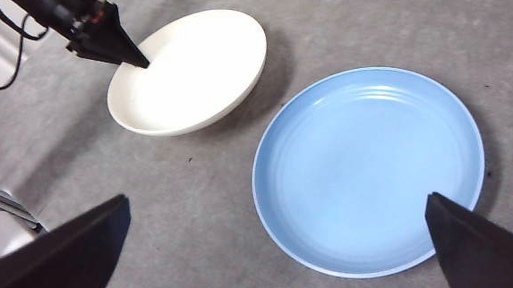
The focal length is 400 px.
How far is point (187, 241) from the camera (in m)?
0.399
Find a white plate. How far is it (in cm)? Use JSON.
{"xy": [208, 55], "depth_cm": 51.2}
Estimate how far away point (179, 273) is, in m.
0.384
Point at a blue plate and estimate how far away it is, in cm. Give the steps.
Position in the image: (353, 156)
Edges: (293, 257), (440, 84)
Span in the image = √((440 - 293)² + (257 - 84)²) = 227 px
Physical span ≈ 19.6 cm
Depth = focal length · physical span / span in the image = 400 · 19.6 / 227 = 34.5 cm
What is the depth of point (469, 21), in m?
0.415
